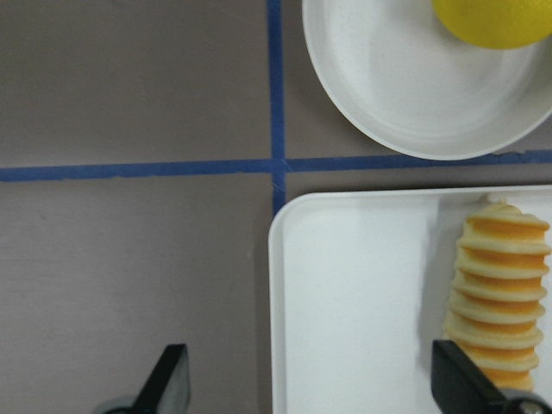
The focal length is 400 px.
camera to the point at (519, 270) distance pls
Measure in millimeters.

265 mm

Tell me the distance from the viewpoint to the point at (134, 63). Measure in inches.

10.9 in

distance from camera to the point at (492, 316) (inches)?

10.7 in

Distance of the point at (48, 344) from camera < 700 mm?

Yep

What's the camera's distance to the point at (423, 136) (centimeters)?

28.7 cm

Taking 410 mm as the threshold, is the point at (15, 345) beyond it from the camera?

Nope

